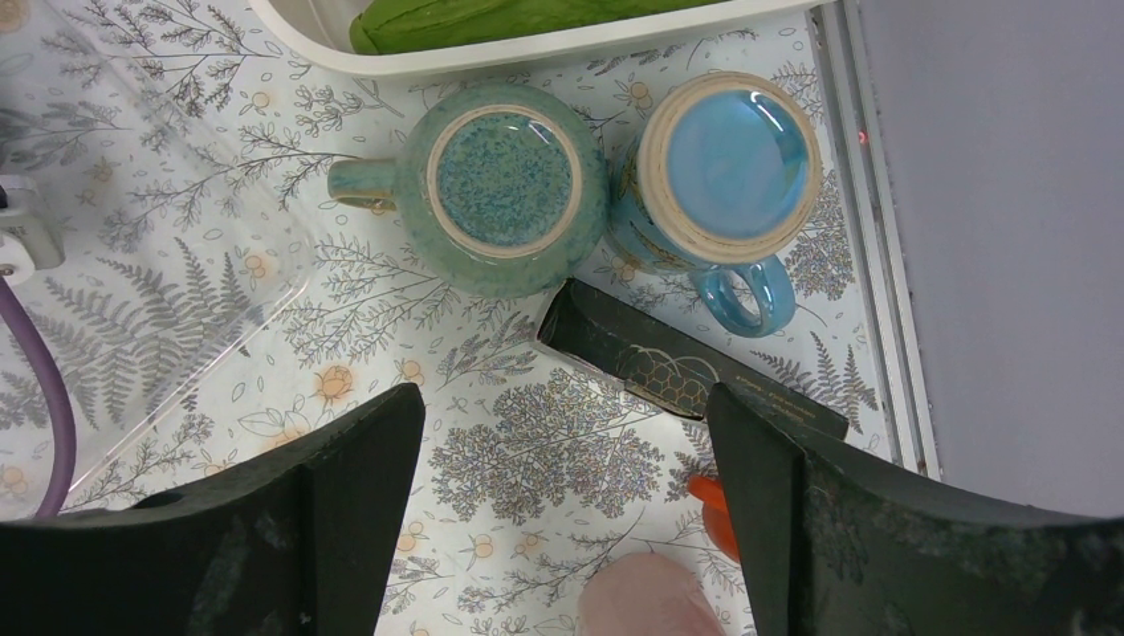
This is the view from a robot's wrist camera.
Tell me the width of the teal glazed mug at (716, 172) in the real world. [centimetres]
I'd estimate 9.3 cm.

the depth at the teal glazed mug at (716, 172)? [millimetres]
Around 247 mm.

